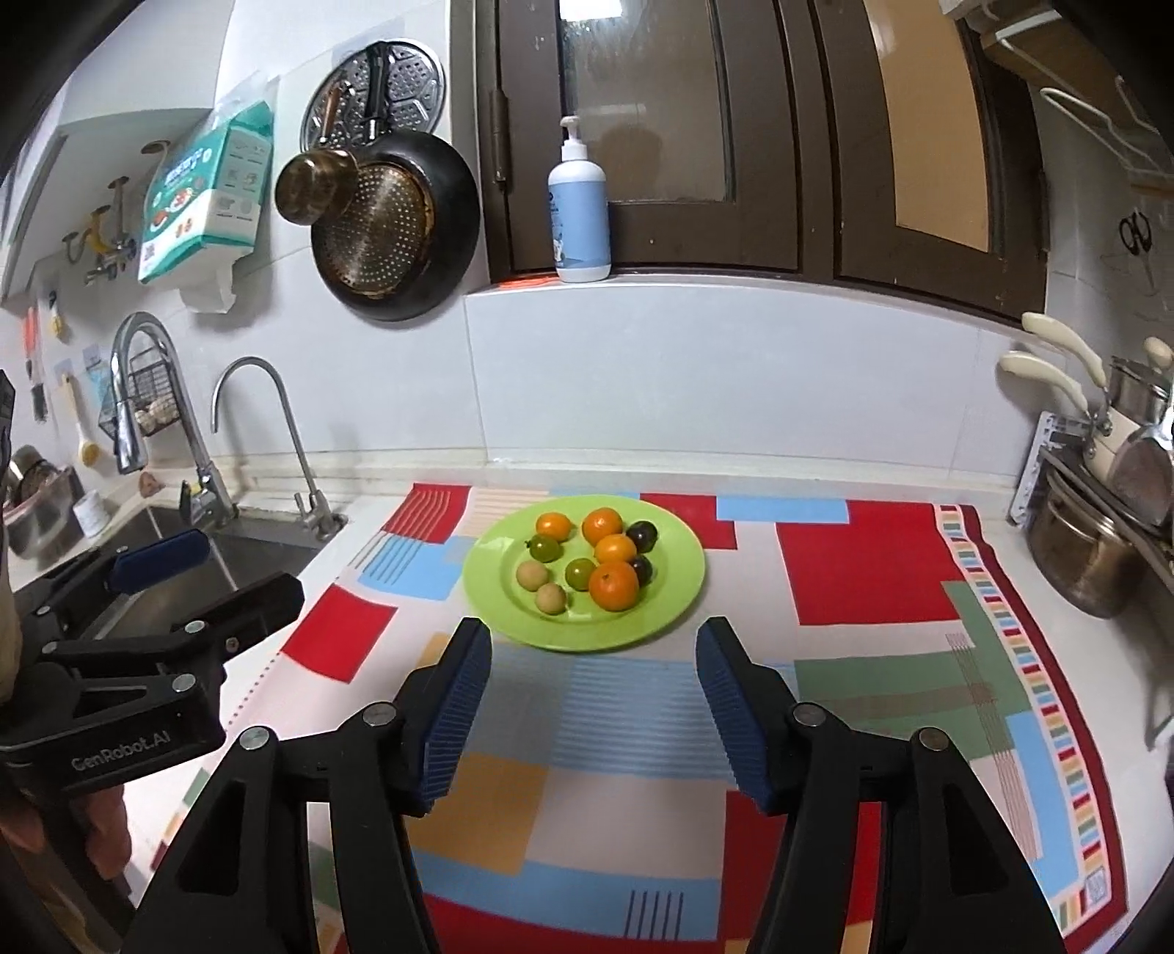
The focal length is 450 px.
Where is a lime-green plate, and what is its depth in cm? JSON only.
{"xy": [495, 594], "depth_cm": 37.9}
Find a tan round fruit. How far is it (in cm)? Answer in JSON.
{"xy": [532, 574], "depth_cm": 39.0}
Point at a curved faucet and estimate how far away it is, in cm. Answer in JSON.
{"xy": [320, 518], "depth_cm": 50.9}
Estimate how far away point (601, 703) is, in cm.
29.5
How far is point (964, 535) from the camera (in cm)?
40.4
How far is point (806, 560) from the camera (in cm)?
40.9
